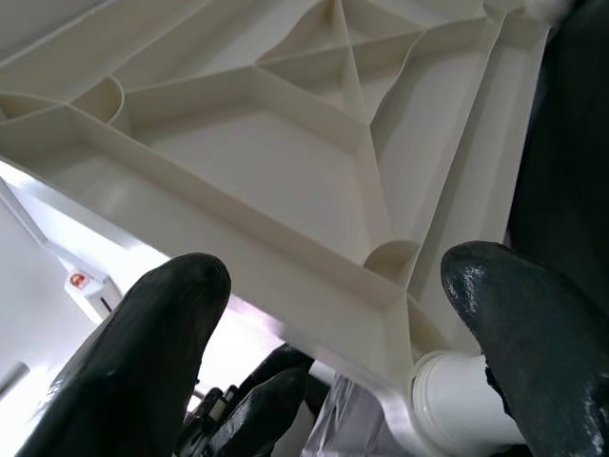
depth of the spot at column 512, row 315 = 7.4 cm
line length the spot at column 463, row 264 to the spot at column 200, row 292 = 6.0 cm
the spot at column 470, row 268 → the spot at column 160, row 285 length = 6.8 cm
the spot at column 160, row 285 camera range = 7.5 cm
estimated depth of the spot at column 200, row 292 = 8.2 cm
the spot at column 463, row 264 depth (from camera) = 9.0 cm
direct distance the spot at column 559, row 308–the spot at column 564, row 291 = 0.5 cm
